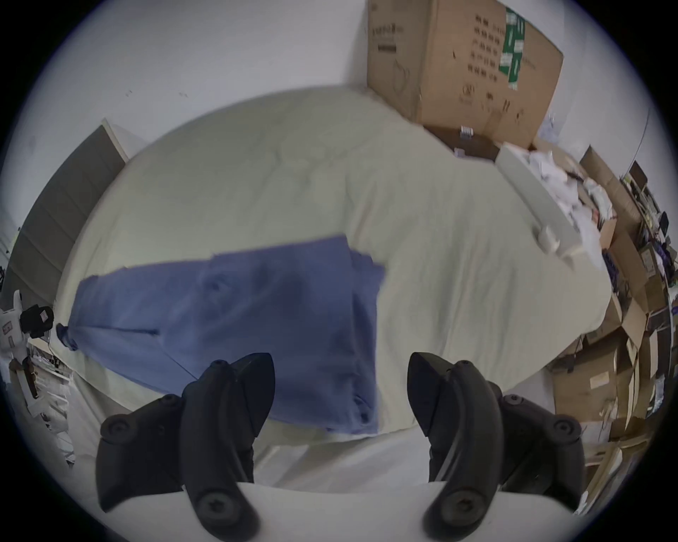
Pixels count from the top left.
I'd like the distance from the camera to pixel x=380, y=355. Roughly 0.177 metres
What's the range from the camera to pixel x=468, y=344? Roughly 0.175 metres
Which has more distance from the camera: pixel x=348, y=410 or pixel x=261, y=127? Pixel x=261, y=127
Let me check the distance from pixel x=468, y=344 to pixel x=380, y=355. Roughly 0.098 metres
What is the distance between pixel x=261, y=127 and pixel x=360, y=105, measured point to point? Roughly 0.317 metres
Ranking pixel x=333, y=306 and pixel x=360, y=105 by distance from the camera, which comes out farther? Pixel x=360, y=105
How far from the camera would you say pixel x=231, y=136 is? Roughly 0.427 metres
